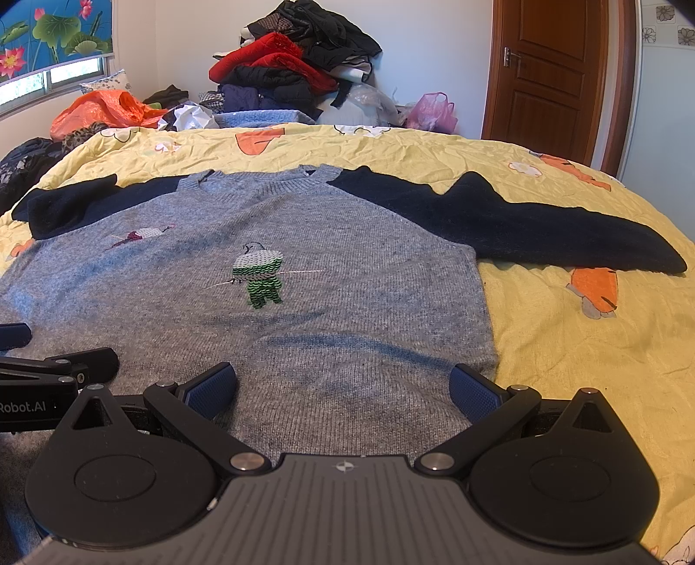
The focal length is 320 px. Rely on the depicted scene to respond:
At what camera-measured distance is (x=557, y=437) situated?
5.6 centimetres

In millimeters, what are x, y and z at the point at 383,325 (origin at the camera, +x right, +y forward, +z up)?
(20, 164, -17)

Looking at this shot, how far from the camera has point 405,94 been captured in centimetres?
186.2

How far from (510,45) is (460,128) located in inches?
28.92

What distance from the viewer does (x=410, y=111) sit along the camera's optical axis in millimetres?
1730

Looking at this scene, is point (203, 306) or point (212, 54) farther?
point (212, 54)

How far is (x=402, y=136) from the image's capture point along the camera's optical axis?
1.611 ft

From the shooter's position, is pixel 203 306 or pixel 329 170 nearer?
pixel 203 306

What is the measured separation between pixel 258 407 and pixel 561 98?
248.6cm

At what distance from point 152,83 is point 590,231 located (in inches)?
119.61

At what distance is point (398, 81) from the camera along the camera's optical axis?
1.819 m

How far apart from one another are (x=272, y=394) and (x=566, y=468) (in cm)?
11.3

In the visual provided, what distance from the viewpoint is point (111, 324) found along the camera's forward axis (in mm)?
158

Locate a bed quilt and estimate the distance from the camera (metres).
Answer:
(565,348), 0.152 metres

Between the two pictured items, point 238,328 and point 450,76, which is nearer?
point 238,328

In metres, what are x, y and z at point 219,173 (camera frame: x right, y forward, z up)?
(-0.158, 0.370, 0.149)

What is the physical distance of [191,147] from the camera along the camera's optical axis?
0.439 m

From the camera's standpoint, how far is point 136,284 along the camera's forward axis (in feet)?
0.619
